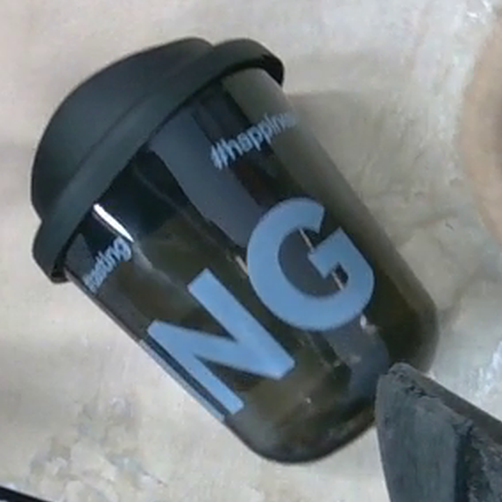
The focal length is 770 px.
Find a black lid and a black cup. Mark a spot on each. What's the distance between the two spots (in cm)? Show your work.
Black lid: at (128, 99), depth ≈ 18.5 cm
Black cup: at (211, 232), depth ≈ 18.3 cm
Gap across the image ≈ 3.8 cm
Depth gap = 18.5 - 18.3 = 0.2 cm
Straight-line distance = √(gap across the image² + depth gap²) = √(3.8² + 0.2²) = 3.8 cm
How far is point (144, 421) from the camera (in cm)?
30.6
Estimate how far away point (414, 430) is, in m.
0.124
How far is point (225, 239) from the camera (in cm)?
18.3
